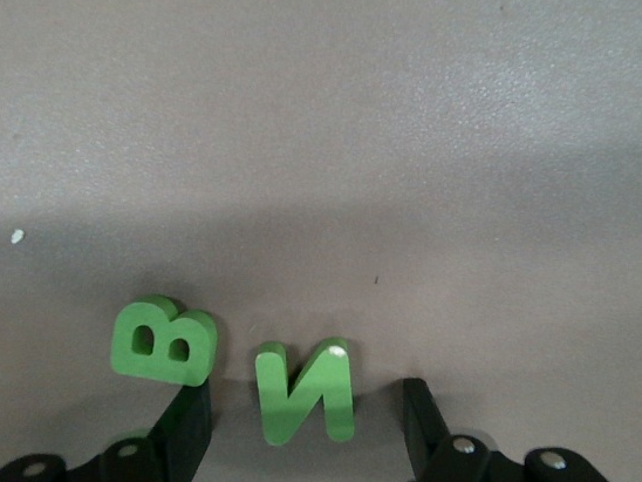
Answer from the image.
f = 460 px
The point at (589,477) vs the point at (6,304): is the first one nearer the camera? Write 1 for yes and 0 for no.
Answer: 1
What is the distance between the camera and the point at (468,17)? Tell me briefly.
Answer: 5 inches or so.
Need depth of the point at (594,154) from the camera. Tell me briefly.
Answer: It's roughly 5 inches from the lens.
how far the point at (589,477) from the point at (196,235)
Tell me briefly.
Answer: ~5 inches
What is the depth value of the point at (196,235)? Tell me briefly.
Answer: Somewhere near 6 inches.
For this image, determine the depth of the point at (26,252). Tell me briefly.
Answer: 6 inches, roughly.
Does the gap between the lens and the point at (35,90) exceed 4 inches? Write 1 for yes and 0 for no.
Answer: 1
